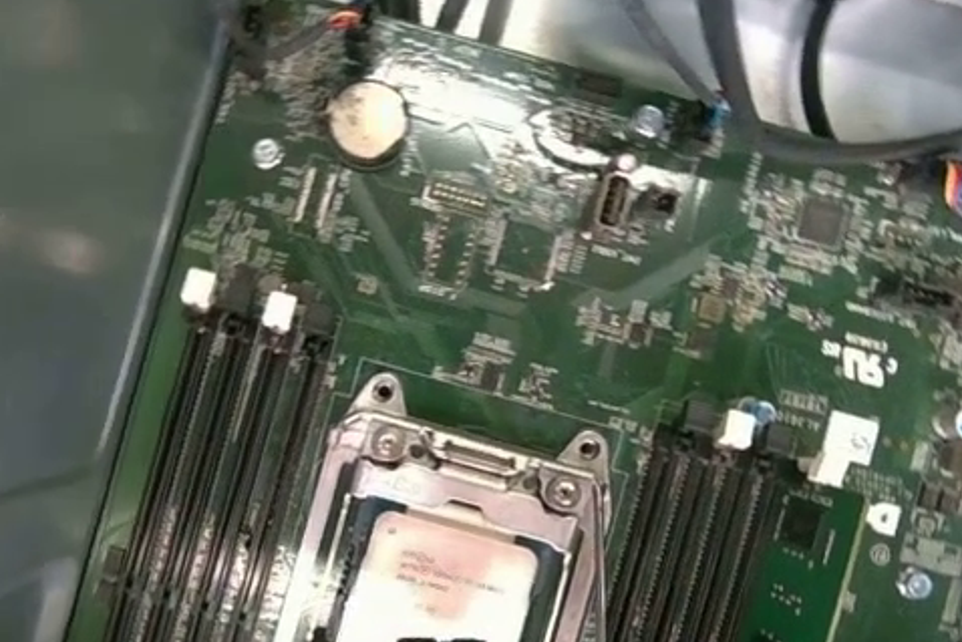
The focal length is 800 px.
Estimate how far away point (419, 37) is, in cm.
21.1
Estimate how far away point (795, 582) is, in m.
0.189
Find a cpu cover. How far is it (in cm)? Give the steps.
Pixel: (469, 463)
Edges: (302, 543), (586, 618)
Size in pixels = sqrt((586 - 302)**2 + (618 - 543)**2) = 294 px
Real size ~ 7.6 cm
Distance from the camera = focal length * real size / size in pixels = 800 * 7.6 / 294 = 20.7 cm
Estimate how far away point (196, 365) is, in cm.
20.6
